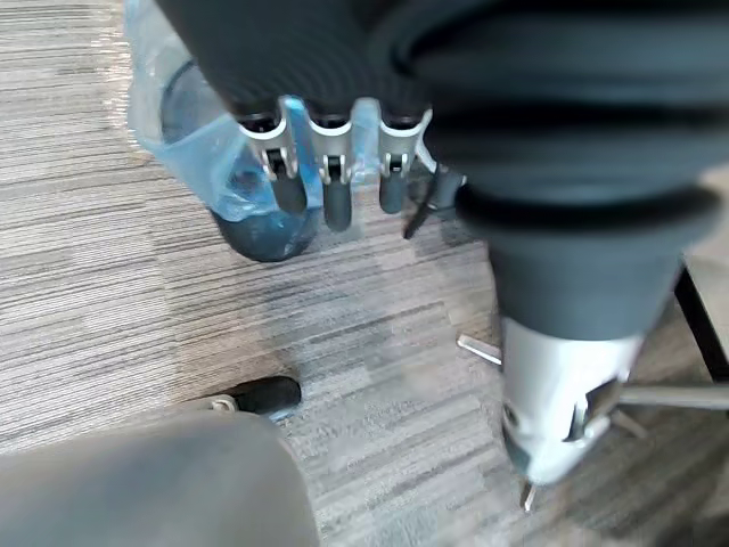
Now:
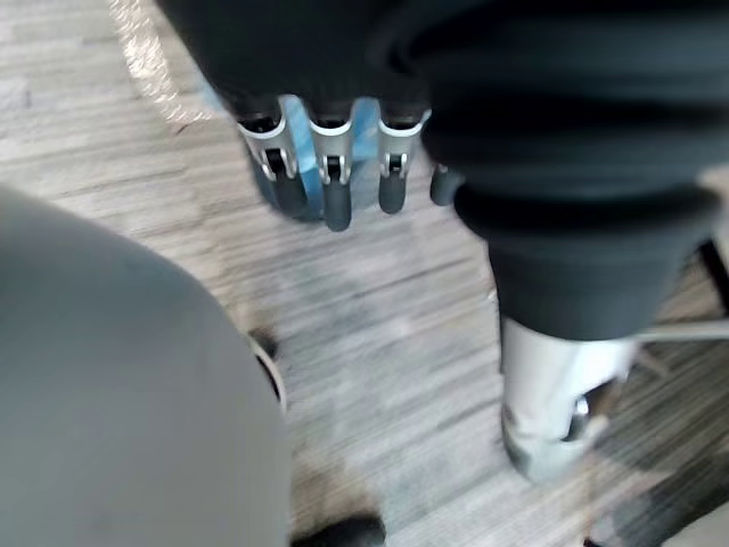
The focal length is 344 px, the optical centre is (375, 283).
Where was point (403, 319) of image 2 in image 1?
[365, 367]
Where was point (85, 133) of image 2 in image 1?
[45, 163]
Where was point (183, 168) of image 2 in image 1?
[143, 201]
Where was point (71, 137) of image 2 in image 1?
[29, 166]
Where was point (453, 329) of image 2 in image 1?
[418, 379]
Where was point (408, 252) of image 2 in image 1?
[374, 295]
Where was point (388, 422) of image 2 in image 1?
[341, 479]
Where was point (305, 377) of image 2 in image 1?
hidden
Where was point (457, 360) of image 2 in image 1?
[420, 412]
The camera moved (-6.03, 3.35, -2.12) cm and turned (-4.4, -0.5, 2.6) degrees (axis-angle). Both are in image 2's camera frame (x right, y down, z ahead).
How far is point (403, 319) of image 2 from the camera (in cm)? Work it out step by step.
In image 1: (365, 367)
Lens distortion: small
Corrected for the turn = (365, 367) rotated by (4.4, 0.5, -2.6) degrees = (371, 340)
Disparity in x = 371 − 403 = -32 px
Pixels from centre = 371 − 375 = -4 px
Depth = (focal length × move right − pixels from centre × move ahead) / disparity = (344 × (-6.03) − (-4) × (-2.12)) / (-32) = (-2074.32 − 8.48) / (-32) = -2082.8 / (-32) = 65.1 cm
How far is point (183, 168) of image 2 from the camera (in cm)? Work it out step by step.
In image 1: (143, 201)
Lens distortion: small
Corrected for the turn = (143, 201) rotated by (4.4, 0.5, -2.6) degrees = (139, 184)
Disparity in x = 139 − 183 = -44 px
Pixels from centre = 139 − 375 = -236 px
Depth = (focal length × move right − pixels from centre × move ahead) / disparity = (344 × (-6.03) − (-236) × (-2.12)) / (-44) = (-2074.32 − 500.32) / (-44) = -2574.64 / (-44) = 58.5 cm
